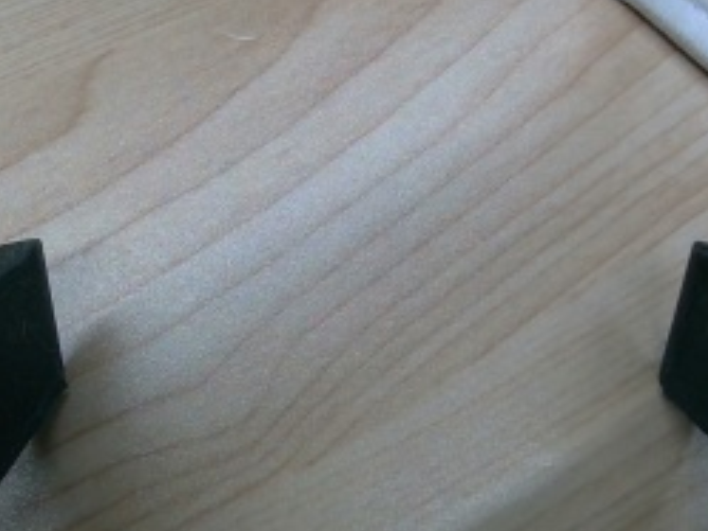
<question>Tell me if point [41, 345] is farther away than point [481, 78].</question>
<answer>no</answer>
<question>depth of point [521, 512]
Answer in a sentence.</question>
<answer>From where the picture was taken, point [521, 512] is about 8.8 cm away.</answer>
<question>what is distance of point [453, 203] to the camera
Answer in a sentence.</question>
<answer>Along the camera's viewing axis, point [453, 203] is 10.8 cm out.</answer>
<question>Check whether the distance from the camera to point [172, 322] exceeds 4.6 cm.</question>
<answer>yes</answer>
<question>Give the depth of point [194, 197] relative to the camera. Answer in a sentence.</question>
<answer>The z-distance from the camera to point [194, 197] is 10.5 cm.</answer>
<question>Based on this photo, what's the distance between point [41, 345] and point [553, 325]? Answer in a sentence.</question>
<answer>The vector from point [41, 345] to point [553, 325] has a length of 7.6 cm.</answer>
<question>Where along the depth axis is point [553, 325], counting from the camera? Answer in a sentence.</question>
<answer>From where the picture was taken, point [553, 325] is about 10.0 cm away.</answer>
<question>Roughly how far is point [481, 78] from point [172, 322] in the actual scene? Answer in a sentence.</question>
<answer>The actual distance between point [481, 78] and point [172, 322] is close to 7.3 cm.</answer>
